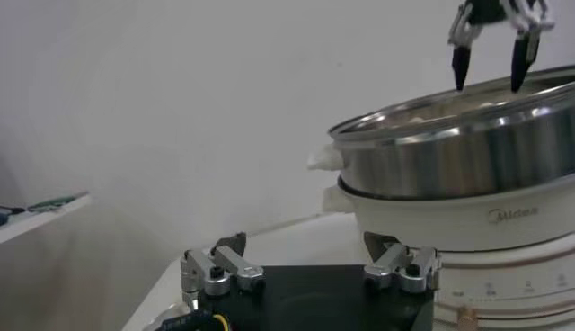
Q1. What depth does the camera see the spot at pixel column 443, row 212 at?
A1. 10.6in

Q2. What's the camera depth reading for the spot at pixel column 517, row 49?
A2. 12.9in

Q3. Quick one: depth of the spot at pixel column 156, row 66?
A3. 25.7in

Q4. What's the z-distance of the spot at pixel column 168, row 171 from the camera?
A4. 27.4in

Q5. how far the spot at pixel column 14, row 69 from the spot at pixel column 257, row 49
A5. 21.4in

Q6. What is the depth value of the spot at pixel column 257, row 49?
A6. 25.4in

